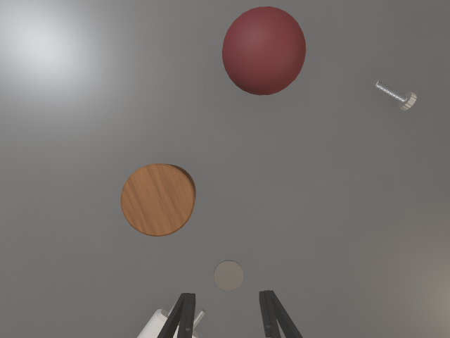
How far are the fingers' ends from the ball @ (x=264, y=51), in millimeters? Roughly 140 millimeters.
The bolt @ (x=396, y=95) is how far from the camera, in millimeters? Roughly 240 millimeters.
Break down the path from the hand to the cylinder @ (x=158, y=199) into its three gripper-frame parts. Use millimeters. Left: 38 millimeters, up: 9 millimeters, forward: 73 millimeters.
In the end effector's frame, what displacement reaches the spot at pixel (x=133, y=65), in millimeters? Left: 68 millimeters, up: 86 millimeters, forward: 152 millimeters.
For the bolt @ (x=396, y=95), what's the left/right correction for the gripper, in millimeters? Right: 135 millimeters.
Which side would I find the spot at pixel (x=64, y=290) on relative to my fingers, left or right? Left.
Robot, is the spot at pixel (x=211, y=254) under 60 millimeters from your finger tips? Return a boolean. False
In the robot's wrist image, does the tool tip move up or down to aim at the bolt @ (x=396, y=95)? Up.
